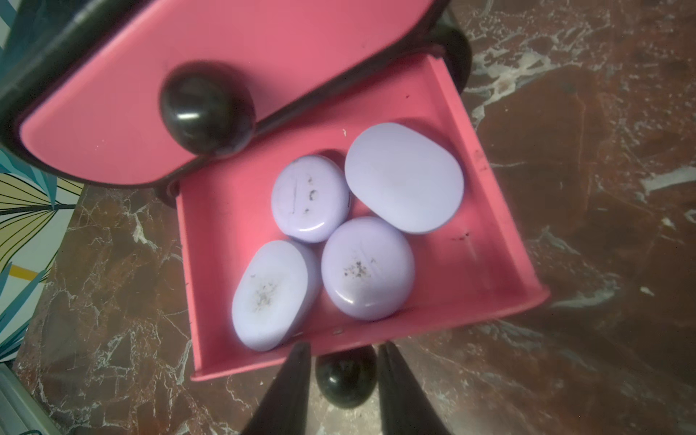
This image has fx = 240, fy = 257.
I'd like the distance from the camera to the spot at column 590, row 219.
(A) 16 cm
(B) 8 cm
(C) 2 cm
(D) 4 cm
A
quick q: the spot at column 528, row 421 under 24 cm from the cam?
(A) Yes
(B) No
A
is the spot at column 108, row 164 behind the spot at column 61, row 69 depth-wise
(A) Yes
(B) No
A
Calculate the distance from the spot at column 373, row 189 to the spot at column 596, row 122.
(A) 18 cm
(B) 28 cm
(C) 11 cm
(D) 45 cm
A
